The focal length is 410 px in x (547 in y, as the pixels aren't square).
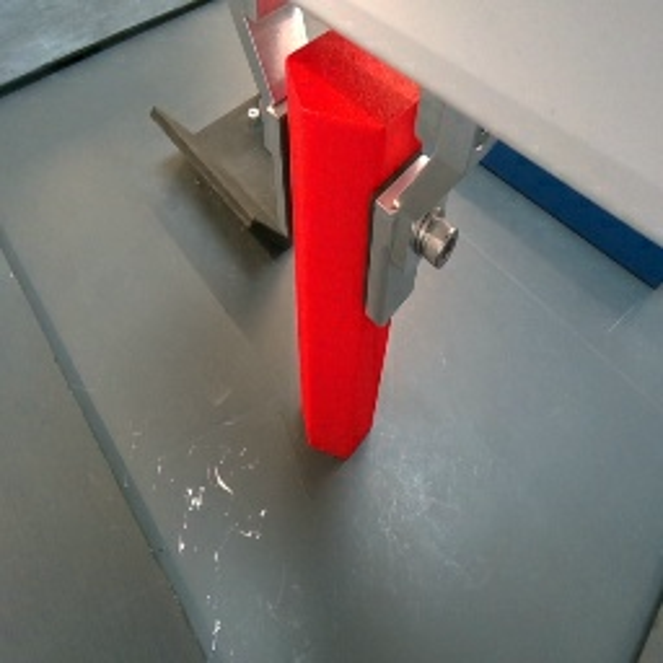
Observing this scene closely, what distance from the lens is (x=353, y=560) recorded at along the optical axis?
0.644ft

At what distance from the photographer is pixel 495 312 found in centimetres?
26.3

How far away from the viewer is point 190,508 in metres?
0.21

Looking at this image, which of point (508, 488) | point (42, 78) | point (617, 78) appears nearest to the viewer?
point (617, 78)

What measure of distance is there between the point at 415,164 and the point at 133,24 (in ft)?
1.32

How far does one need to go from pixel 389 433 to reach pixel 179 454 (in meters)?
0.12

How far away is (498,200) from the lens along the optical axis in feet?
1.01

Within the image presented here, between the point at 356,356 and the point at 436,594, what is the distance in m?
0.10

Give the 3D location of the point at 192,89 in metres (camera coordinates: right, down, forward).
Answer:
(-0.120, -0.166, 0.367)

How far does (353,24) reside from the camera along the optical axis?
8.7 centimetres

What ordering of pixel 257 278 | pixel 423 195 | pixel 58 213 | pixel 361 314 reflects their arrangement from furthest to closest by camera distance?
pixel 58 213 → pixel 257 278 → pixel 361 314 → pixel 423 195

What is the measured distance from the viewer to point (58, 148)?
12.89 inches

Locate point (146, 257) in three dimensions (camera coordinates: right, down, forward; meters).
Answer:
(-0.123, -0.038, 0.279)

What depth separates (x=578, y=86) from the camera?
0.198 ft

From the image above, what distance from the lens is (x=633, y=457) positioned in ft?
0.73

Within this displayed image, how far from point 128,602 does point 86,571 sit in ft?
0.06

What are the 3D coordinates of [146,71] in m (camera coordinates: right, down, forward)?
(-0.168, -0.184, 0.378)

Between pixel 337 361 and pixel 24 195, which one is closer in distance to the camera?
pixel 337 361

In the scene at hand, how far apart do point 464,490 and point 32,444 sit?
213 millimetres

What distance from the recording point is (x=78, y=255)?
0.28 metres

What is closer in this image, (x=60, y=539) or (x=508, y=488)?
(x=60, y=539)

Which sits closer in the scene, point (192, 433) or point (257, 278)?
point (192, 433)

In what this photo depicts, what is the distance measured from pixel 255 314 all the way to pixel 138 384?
0.248 feet
